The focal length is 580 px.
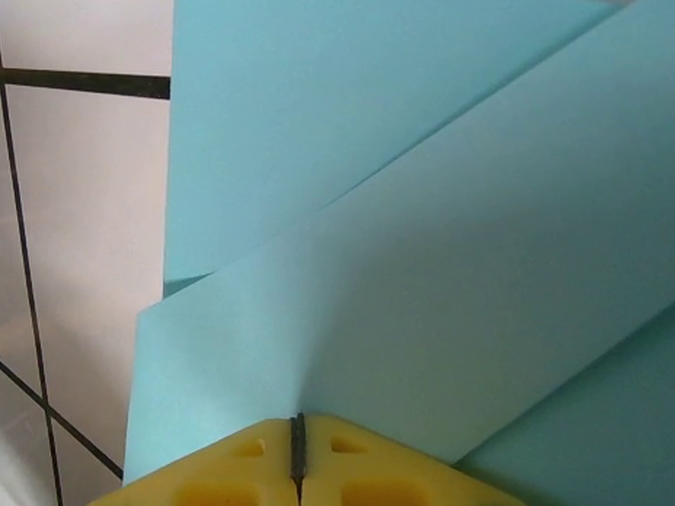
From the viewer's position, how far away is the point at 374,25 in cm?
6.9

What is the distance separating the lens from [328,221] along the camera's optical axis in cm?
8.1

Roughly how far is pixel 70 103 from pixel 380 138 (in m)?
0.082

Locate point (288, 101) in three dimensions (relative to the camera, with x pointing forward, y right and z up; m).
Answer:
(0.079, -0.007, 0.021)

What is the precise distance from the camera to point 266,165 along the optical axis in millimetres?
86

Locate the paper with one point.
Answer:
(477,263)

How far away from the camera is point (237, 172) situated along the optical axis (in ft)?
0.293

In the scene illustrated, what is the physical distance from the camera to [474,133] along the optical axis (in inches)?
2.55

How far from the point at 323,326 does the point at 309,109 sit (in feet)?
0.104

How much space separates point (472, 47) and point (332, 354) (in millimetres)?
47

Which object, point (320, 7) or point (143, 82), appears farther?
point (143, 82)

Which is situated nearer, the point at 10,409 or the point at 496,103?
the point at 496,103

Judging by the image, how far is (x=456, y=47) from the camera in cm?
6.3

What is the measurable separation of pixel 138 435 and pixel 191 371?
0.034 meters

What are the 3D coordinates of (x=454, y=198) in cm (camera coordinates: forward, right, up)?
(6.9, 1.4, 0.6)

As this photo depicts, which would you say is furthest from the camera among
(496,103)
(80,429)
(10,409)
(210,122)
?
(10,409)

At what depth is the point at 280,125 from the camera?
0.082 m

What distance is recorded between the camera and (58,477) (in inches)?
7.16
